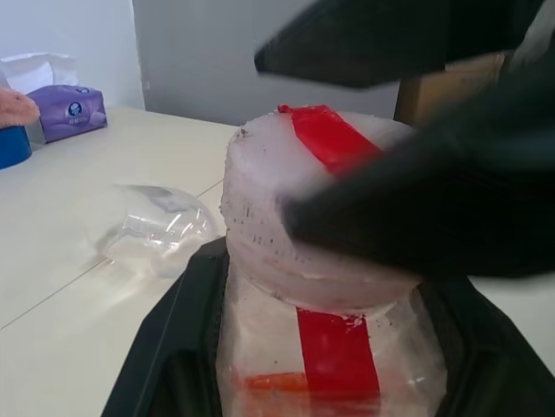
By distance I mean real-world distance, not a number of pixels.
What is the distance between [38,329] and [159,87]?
656mm

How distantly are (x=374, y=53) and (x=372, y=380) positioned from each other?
70 millimetres

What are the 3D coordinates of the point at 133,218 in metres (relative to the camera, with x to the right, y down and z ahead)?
(-0.107, 0.008, 0.268)

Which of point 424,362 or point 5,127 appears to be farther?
point 5,127

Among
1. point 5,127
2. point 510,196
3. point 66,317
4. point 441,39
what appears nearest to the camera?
point 510,196

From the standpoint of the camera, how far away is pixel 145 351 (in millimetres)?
61

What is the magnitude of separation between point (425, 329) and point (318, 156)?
0.127 feet

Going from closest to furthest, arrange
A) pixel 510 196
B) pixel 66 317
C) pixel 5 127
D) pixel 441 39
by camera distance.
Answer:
pixel 510 196
pixel 441 39
pixel 66 317
pixel 5 127

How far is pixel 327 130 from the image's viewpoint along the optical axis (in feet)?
0.27

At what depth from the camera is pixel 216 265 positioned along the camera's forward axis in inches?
2.88

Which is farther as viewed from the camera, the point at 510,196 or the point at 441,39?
the point at 441,39

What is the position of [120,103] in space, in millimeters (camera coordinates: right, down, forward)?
(-330, -222, 758)

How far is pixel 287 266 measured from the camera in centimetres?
6.2

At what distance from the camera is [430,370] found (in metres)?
0.06

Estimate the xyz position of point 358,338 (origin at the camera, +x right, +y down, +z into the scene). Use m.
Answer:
(0.015, 0.024, 0.066)

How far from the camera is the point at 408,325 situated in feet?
0.22

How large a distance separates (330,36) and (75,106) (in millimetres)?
592

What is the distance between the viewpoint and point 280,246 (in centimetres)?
6.1

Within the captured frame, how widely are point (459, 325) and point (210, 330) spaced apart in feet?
0.14

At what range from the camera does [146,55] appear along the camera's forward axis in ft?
2.49

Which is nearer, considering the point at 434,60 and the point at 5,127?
the point at 434,60

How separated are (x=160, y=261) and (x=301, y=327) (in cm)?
22.0

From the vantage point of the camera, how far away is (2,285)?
26.6 cm
